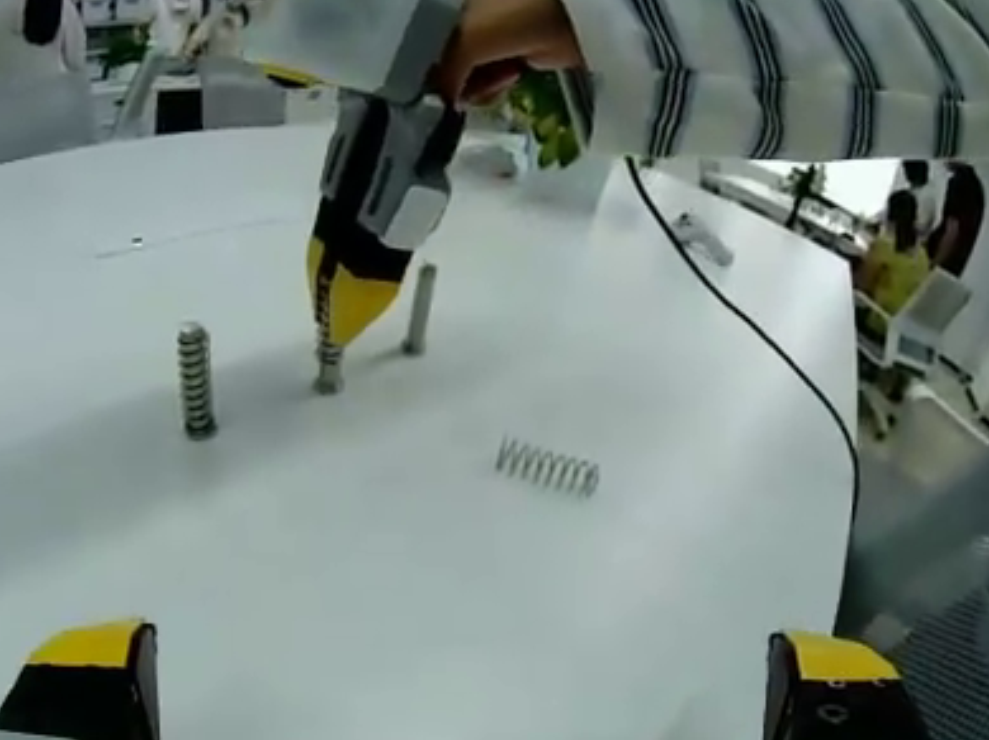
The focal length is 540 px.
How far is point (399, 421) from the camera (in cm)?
28.6
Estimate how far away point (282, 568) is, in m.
0.193
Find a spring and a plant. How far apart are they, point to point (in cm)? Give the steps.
Spring: at (528, 462), depth ≈ 28.0 cm
Plant: at (805, 183), depth ≈ 245.4 cm
Offset in the image plane ≈ 219.4 cm
Depth offset = 245.4 - 28.0 = 217.4 cm
Straight-line distance = √(offset in the image plane² + depth offset²) = √(219.4² + 217.4²) = 308.9 cm
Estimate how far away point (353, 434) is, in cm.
27.0
